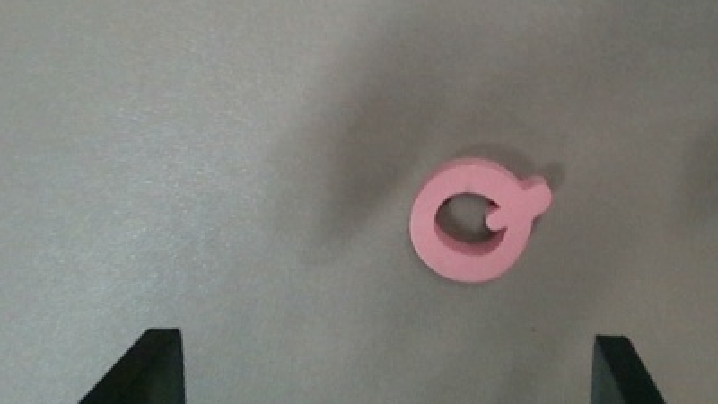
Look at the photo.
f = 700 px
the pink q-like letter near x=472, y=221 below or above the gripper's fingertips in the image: Above
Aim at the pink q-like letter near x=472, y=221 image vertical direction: Up
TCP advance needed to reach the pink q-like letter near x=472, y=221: 0.03 metres
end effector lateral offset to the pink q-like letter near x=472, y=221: Right 0.02 metres
